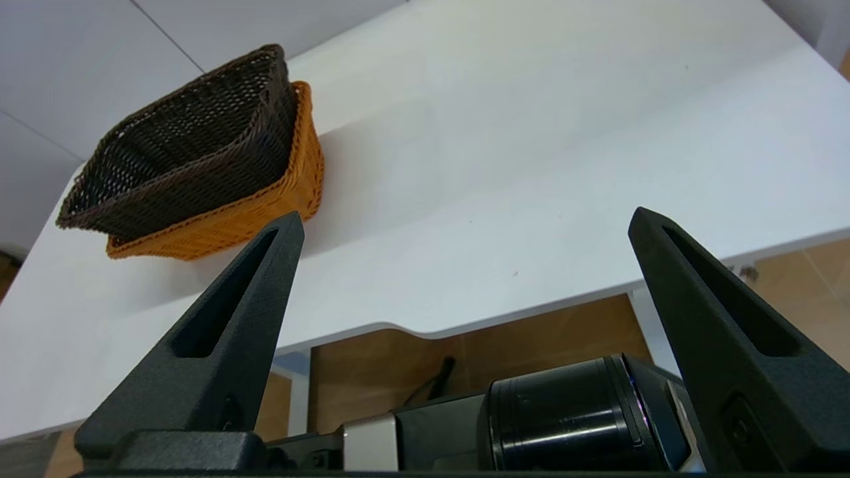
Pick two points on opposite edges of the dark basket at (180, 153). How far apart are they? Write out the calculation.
True size ≈ 32.1 cm
Edge pixels: (58, 217), (296, 100)
Size in pixels = √((296 − 58)² + (217 − 100)²) = 265 px
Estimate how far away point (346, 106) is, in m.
0.65
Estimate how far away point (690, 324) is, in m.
0.10
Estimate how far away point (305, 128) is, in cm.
50.3
